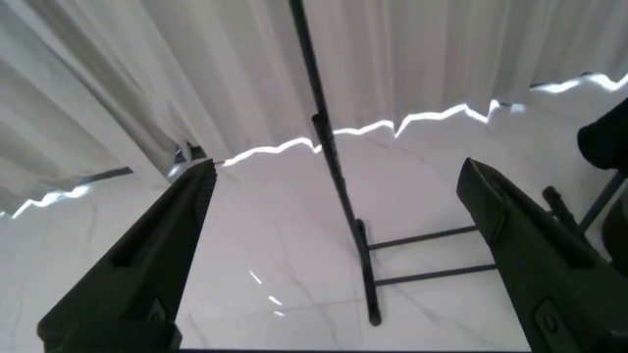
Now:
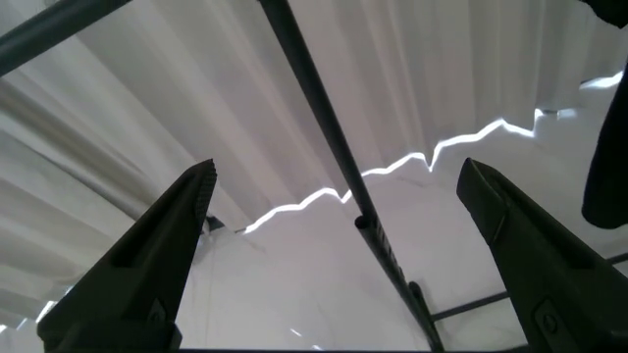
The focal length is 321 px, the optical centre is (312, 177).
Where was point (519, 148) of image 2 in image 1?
[472, 131]
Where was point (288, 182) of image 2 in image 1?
[271, 127]
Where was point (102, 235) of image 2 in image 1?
[93, 140]
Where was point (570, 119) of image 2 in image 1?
[521, 113]
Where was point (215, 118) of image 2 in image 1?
[216, 48]
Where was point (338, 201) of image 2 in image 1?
[311, 150]
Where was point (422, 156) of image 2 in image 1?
[391, 124]
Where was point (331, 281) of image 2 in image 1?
[292, 213]
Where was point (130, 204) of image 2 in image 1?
[123, 114]
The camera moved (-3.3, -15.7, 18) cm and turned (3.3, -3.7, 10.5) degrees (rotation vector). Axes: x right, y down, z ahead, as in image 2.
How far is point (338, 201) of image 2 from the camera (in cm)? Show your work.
Same point in image 1: (311, 150)
Lens distortion: small
Without the rotation = (311, 150) rotated by (-3.3, 3.7, -10.5) degrees = (328, 167)
Parallax in y = 167 - 201 = -34 px
Pixels from centre = 167 - 177 = -10 px
Depth = (focal length * move down - pixels from centre * move ahead) / parallax = (321 * (-15.7) - (-10) * 18) / (-34) = (-5039.7 - (-180)) / (-34) = -4859.7 / (-34) = 142.9 cm
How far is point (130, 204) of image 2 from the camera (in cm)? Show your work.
Same point in image 1: (123, 114)
Lens distortion: small
Without the rotation = (123, 114) rotated by (-3.3, 3.7, -10.5) degrees = (145, 167)
Parallax in y = 167 - 204 = -37 px
Pixels from centre = 167 - 177 = -10 px
Depth = (focal length * move down - pixels from centre * move ahead) / parallax = (321 * (-15.7) - (-10) * 18) / (-37) = (-5039.7 - (-180)) / (-37) = -4859.7 / (-37) = 131.3 cm
